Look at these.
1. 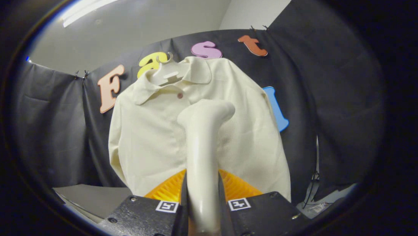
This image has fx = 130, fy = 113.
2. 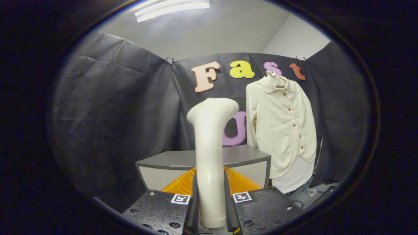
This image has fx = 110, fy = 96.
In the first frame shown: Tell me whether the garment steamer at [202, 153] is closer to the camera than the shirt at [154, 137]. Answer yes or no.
yes
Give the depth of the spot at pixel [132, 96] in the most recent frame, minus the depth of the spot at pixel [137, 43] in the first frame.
-1019 mm
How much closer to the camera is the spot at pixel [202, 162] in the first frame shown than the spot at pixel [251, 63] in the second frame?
784 mm
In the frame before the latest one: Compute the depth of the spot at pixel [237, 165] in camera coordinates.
about 263 mm
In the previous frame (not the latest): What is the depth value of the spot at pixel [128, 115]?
about 286 mm
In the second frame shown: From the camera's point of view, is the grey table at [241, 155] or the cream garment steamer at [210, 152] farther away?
the grey table
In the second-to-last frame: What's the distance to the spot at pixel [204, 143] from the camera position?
about 132 mm
